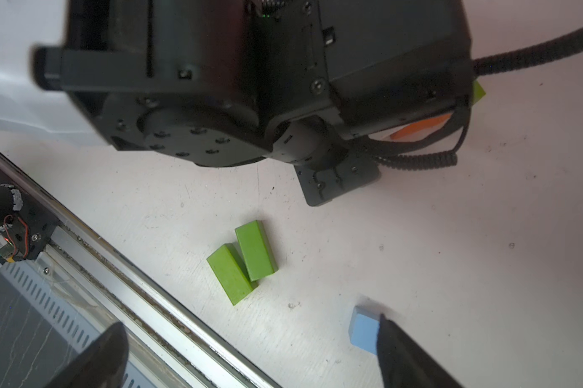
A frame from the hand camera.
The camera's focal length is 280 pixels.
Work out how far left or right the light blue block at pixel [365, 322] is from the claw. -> Right 11.1 cm
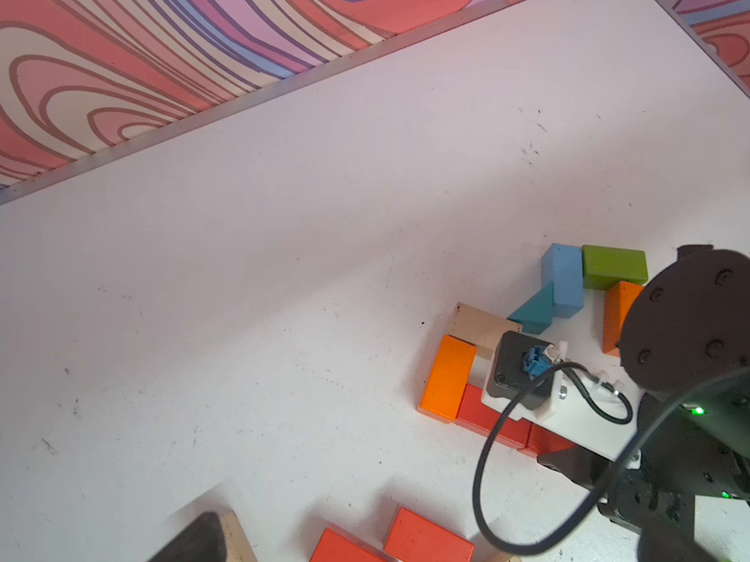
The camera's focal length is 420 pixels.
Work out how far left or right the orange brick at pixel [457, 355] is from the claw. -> Right 2.7 cm
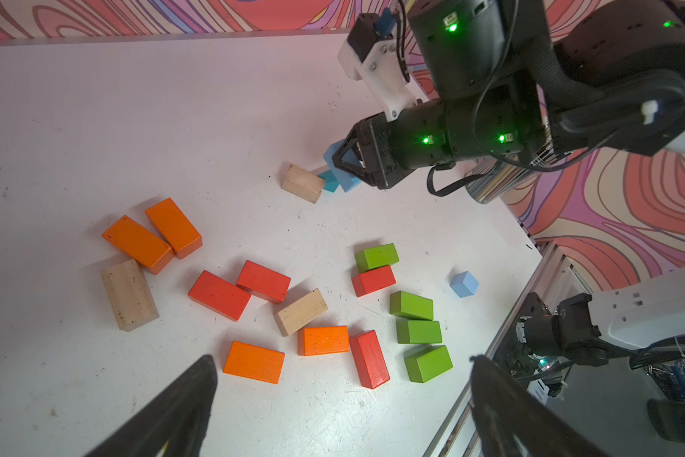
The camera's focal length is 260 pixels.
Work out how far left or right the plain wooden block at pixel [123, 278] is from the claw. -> Left 21.6 cm
